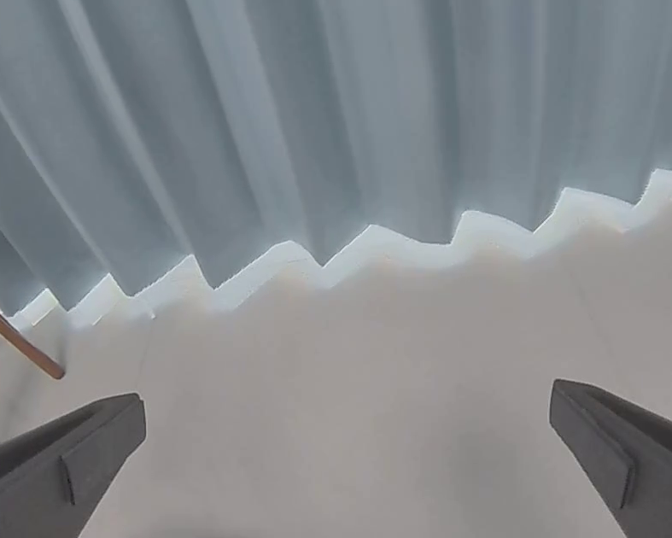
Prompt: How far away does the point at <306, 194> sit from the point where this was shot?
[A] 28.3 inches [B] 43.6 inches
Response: A

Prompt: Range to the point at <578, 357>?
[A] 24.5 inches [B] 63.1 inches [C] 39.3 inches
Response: A

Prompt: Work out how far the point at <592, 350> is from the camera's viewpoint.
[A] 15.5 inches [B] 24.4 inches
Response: B

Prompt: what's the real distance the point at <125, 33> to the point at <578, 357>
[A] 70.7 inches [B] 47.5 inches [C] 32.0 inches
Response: C

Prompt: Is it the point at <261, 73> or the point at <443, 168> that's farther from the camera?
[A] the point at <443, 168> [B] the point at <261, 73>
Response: A

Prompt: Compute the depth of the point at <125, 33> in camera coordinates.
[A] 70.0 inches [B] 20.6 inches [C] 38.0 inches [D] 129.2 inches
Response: B

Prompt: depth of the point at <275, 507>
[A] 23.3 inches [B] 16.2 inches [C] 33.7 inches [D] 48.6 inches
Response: A

